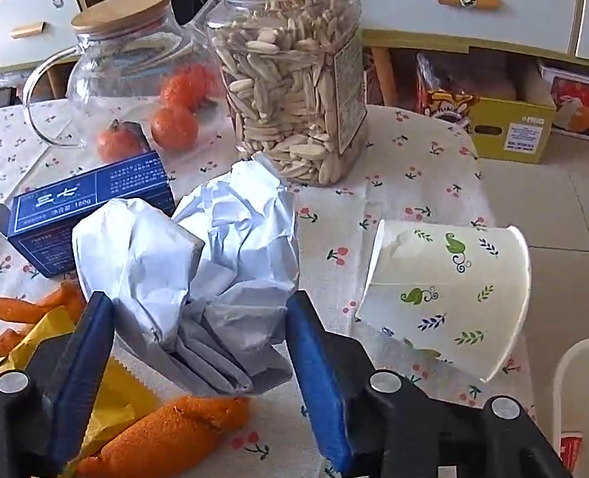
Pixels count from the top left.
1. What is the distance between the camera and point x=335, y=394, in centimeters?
8.0 centimeters, roughly.
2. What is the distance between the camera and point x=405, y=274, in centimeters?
19.4 centimeters, roughly.
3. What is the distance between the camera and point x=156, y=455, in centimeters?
17.0 centimeters, roughly.
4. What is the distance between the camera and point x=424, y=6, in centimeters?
66.0 centimeters, roughly.
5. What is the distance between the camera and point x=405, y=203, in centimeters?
28.7 centimeters, roughly.
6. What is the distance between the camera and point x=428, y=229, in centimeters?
20.8 centimeters, roughly.
